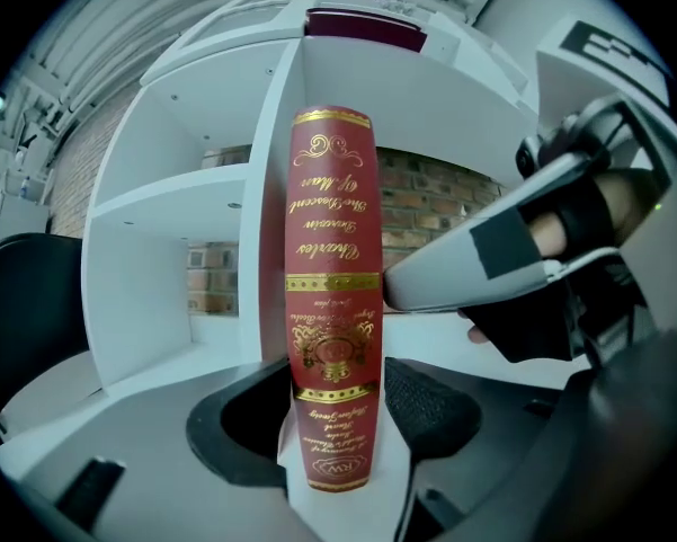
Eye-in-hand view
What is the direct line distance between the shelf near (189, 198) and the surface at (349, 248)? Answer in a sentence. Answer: They're about 16.1 centimeters apart.
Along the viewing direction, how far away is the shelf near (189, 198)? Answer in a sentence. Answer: The camera is 12.1 centimeters from the shelf near (189, 198).
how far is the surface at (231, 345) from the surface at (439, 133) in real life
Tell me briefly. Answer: Somewhere around 66.7 centimeters.
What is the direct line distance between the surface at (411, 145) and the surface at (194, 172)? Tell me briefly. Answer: Just about 46.3 centimeters.
